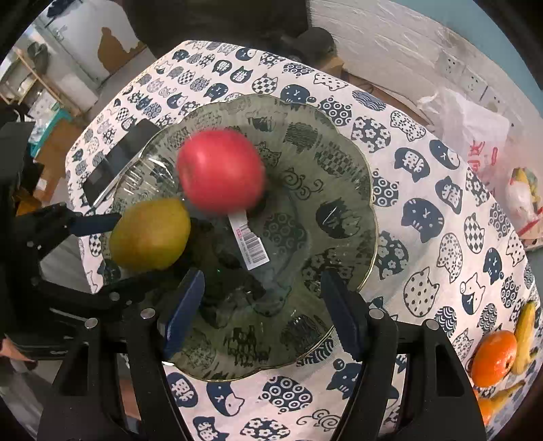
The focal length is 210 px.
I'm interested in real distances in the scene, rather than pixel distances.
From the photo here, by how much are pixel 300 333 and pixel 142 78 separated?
20.60 inches

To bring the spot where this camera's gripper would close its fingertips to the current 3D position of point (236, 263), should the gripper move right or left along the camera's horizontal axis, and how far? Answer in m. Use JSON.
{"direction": "left", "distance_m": 0.024}

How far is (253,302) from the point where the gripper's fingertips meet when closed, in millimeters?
48

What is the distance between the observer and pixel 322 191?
182mm

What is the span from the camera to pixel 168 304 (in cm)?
7.9

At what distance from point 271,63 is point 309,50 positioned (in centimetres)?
45.7

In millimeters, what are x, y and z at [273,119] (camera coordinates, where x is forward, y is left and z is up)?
(205, -11, 106)

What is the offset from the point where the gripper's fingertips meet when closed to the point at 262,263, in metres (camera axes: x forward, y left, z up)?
(0.045, 0.001, 0.000)

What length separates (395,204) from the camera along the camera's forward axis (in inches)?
6.00

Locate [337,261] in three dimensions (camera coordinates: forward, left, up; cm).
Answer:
(15.2, -5.8, -3.2)

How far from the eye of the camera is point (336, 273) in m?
0.100

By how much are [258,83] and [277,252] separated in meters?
0.223

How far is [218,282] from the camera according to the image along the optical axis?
18.0 centimetres

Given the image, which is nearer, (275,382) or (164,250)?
(275,382)

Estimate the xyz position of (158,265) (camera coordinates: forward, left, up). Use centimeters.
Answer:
(15.6, 8.6, -3.8)

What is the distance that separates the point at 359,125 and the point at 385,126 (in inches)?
1.13

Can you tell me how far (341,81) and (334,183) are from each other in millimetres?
137

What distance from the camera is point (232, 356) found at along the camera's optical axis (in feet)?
0.469

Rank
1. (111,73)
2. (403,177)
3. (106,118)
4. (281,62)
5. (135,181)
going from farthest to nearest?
(111,73) > (106,118) > (281,62) > (135,181) > (403,177)

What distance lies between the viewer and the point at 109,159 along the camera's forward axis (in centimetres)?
26.2

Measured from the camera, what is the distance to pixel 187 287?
91mm

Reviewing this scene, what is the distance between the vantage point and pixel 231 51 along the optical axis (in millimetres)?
265

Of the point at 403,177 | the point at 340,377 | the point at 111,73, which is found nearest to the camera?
the point at 340,377

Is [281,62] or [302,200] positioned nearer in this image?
[302,200]

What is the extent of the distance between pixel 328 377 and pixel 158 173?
0.830 ft

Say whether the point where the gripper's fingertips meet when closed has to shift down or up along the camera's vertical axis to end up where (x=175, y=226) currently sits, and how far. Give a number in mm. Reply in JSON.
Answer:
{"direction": "up", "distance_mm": 31}

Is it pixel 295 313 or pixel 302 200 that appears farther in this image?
pixel 302 200
